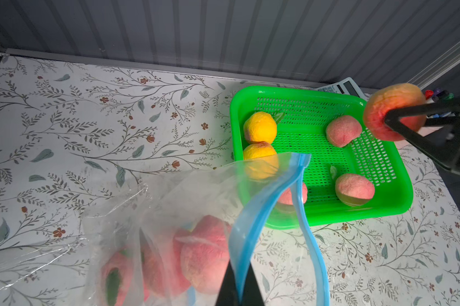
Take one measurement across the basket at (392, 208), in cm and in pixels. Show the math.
True span: about 26.6 cm
Edge pixels: (316, 90), (327, 224)
Span in pixels = sqrt((327 - 316)^2 + (224 - 90)^2) = 134 px
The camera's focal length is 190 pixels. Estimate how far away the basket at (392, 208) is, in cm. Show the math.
Distance from the camera = focal length * true span / span in pixels = 190 * 26.6 / 134 = 37.7 cm
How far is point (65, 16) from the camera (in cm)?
35.7
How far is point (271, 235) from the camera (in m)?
0.374
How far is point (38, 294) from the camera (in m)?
0.260
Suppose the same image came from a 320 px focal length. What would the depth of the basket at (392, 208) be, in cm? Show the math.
Distance from the camera = focal length * true span / span in pixels = 320 * 26.6 / 134 = 63.5 cm
